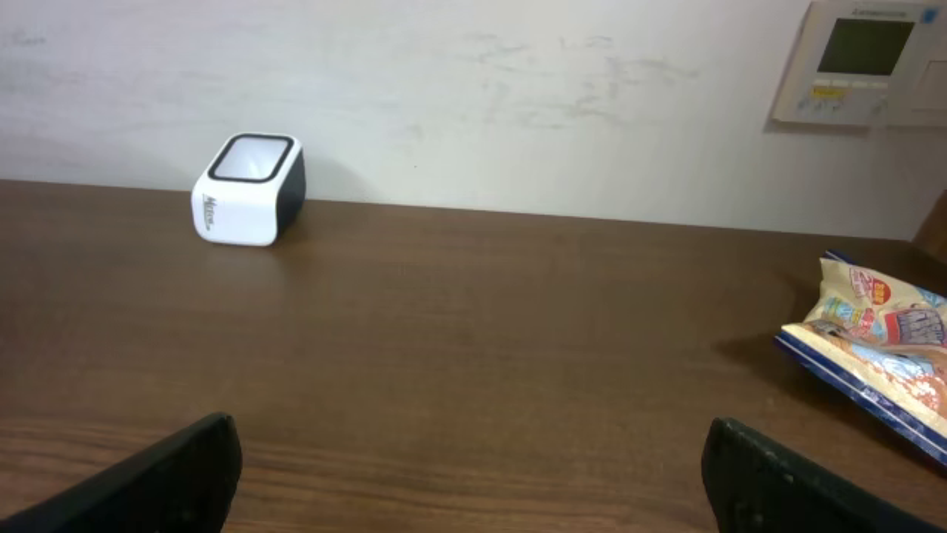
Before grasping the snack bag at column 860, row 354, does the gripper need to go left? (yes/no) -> No
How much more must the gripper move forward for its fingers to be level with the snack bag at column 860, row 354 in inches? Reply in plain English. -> Something like 7.8 inches.
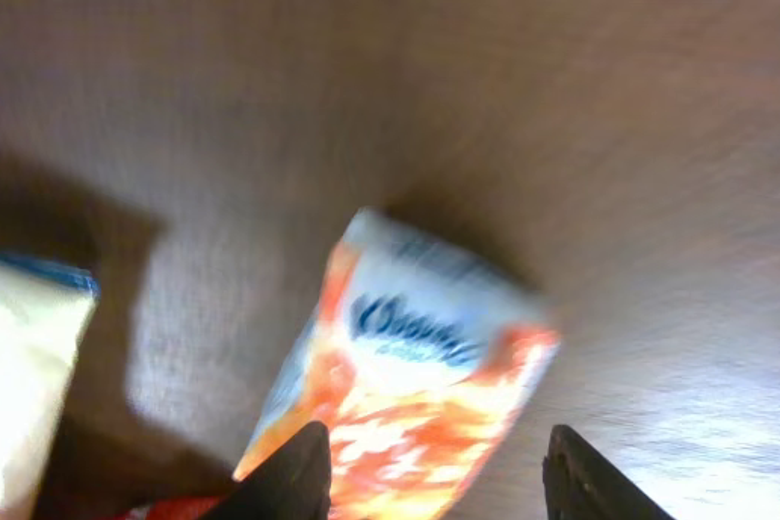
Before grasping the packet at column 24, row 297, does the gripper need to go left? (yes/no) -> Yes
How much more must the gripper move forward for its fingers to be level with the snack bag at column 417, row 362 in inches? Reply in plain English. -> Something like 0.5 inches.
